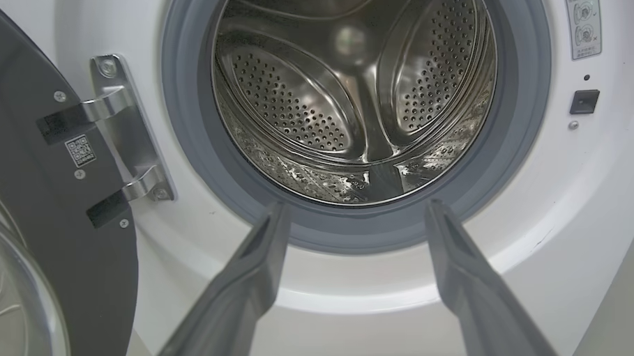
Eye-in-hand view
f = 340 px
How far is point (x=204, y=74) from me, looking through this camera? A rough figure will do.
0.32 meters.
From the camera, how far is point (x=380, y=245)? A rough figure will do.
0.38 meters.
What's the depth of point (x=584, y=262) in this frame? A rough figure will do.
0.35 meters.
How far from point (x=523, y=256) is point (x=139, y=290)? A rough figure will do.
0.44 meters.
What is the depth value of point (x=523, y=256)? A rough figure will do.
0.35 meters.
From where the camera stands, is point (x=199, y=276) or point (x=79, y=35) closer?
Point (x=79, y=35).
